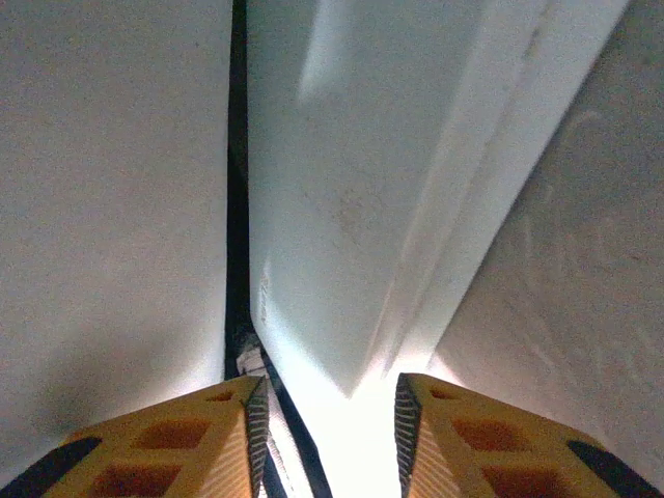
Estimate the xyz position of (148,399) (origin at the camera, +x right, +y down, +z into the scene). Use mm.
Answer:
(-39, 32, 86)

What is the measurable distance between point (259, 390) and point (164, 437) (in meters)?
0.021

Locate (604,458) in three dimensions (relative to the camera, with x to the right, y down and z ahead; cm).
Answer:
(4.0, 3.1, 5.9)

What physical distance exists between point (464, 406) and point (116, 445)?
0.059 m

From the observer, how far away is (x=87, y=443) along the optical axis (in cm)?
6.2

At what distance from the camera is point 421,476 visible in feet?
0.240

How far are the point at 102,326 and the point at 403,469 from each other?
0.222ft

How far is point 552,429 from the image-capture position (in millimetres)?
67

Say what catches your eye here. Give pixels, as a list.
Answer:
- pale flat pencil case [353,208]

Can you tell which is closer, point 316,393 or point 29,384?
point 29,384

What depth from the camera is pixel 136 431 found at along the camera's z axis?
0.218ft

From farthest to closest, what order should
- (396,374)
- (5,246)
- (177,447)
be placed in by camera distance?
(396,374) > (177,447) > (5,246)

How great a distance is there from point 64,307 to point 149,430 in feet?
0.082

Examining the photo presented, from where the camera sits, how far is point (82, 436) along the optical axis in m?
0.064

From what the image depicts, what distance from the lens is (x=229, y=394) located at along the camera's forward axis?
0.266ft

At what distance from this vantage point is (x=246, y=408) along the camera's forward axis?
76 mm

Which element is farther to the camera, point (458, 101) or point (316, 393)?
point (316, 393)

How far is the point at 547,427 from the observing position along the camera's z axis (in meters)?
0.067
